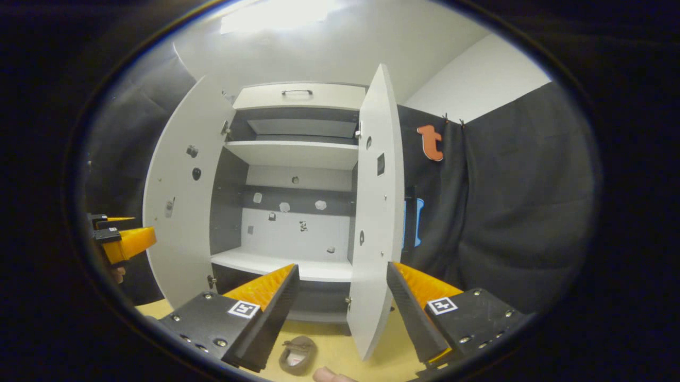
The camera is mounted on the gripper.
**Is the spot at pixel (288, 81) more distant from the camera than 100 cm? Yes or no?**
no

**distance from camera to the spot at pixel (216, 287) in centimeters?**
It's 39.2 cm away.

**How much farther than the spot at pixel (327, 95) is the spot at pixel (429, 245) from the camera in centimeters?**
My estimate is 34.0 cm.

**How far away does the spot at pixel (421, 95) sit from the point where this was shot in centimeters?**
I'd estimate 155.4 cm.

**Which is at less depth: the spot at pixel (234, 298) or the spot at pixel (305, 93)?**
The spot at pixel (234, 298) is nearer.

